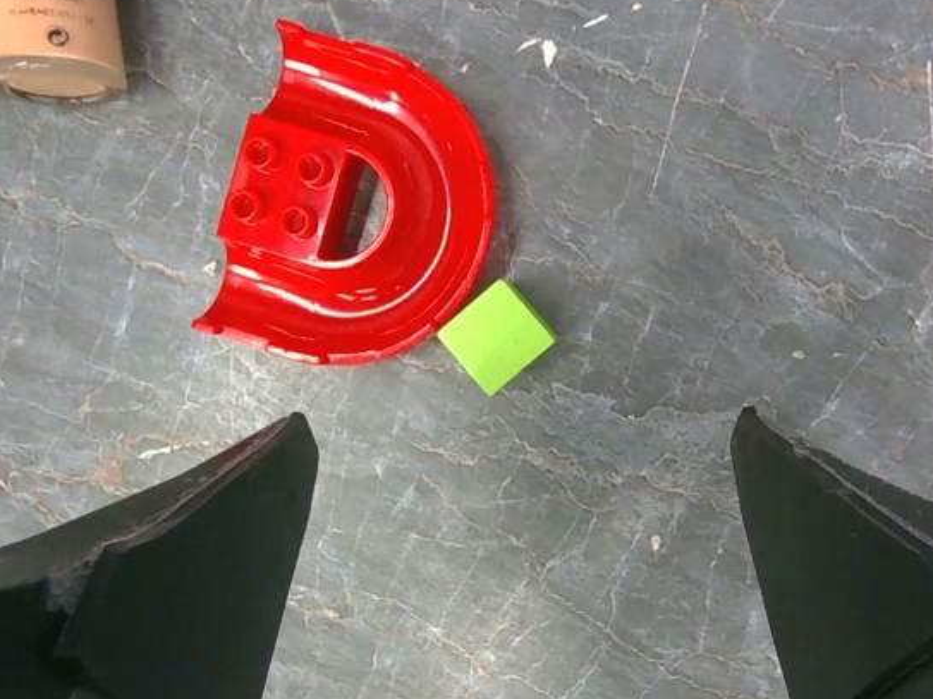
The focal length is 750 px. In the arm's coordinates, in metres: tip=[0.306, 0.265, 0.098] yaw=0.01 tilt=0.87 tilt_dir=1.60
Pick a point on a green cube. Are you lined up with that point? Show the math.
Green cube: pixel (497, 335)
Where the gripper would land if lowered straight down: (535, 396)
Offset right in the image ≈ -0.010 m
Offset up in the image ≈ 0.019 m
Image right, in the arm's axes = (cos(yaw), sin(yaw)) = (cos(0.01), sin(0.01)) = (1.000, 0.010)
Image up, in the arm's axes = (-sin(yaw), cos(yaw)) = (-0.010, 1.000)
Move = offset right × image right + offset up × image up = -0.010 × (1.000, 0.010) + 0.019 × (-0.010, 1.000) = (-0.010, 0.019) m
Goal = tip + move = (0.306, 0.265) + (-0.010, 0.019) = (0.296, 0.284) m
Length of the move = √((-0.010)² + 0.019²) = 0.021 m
Lined up (within 0.02 m)? 0.021 ≥ 0.02, so no
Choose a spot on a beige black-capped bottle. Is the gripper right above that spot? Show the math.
Beige black-capped bottle: pixel (38, 11)
Where the gripper would land if lowered straight down: (535, 396)
Offset right in the image ≈ -0.137 m
Offset up in the image ≈ 0.110 m
Image right, in the arm's axes = (cos(yaw), sin(yaw)) = (cos(0.01), sin(0.01)) = (1.000, 0.010)
Image up, in the arm's axes = (-sin(yaw), cos(yaw)) = (-0.010, 1.000)
Move = offset right × image right + offset up × image up = -0.137 × (1.000, 0.010) + 0.110 × (-0.010, 1.000) = (-0.138, 0.109) m
Goal = tip + move = (0.306, 0.265) + (-0.138, 0.109) = (0.168, 0.374) m
Length of the move = √((-0.138)² + 0.109²) = 0.176 m
Lined up (within 0.02 m)? 0.176 ≥ 0.02, so no
